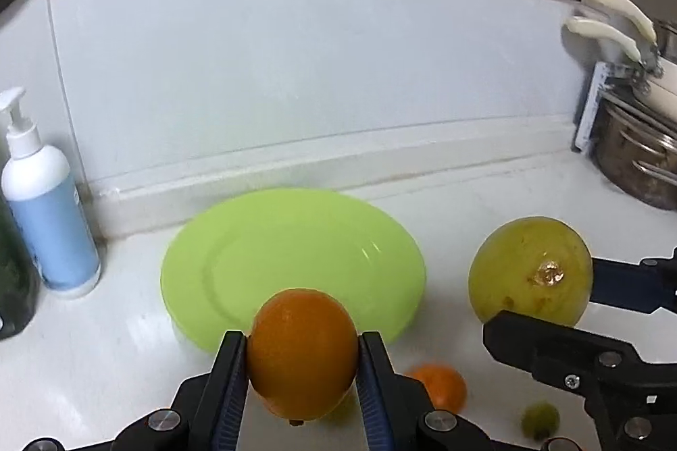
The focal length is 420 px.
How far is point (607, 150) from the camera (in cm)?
51.2
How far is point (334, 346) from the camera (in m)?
0.104
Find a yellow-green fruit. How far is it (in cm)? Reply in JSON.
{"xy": [533, 268], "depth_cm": 12.0}
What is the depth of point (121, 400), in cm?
25.6
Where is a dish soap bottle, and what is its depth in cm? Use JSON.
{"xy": [37, 179], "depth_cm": 26.0}
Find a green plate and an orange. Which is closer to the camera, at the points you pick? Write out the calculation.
Green plate: pixel (259, 244), depth ~ 38.4 cm
Orange: pixel (304, 341), depth ~ 10.3 cm
Depths: 10.3 < 38.4
Closer: orange
